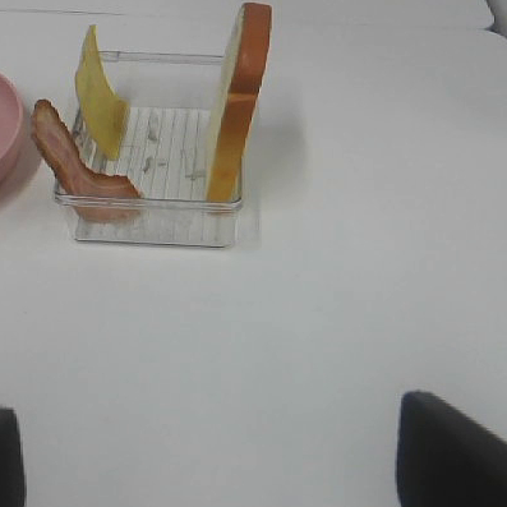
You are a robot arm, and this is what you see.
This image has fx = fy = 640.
### Which way in the image would the bacon at 56,147 need to slide to cover the white bread slice at 247,51, left or right?
A. right
B. left
A.

### Which direction, left or right, would the bacon at 56,147 need to go to end up on the other side of the white bread slice at 247,51 as seen by the camera?
A. right
B. left
A.

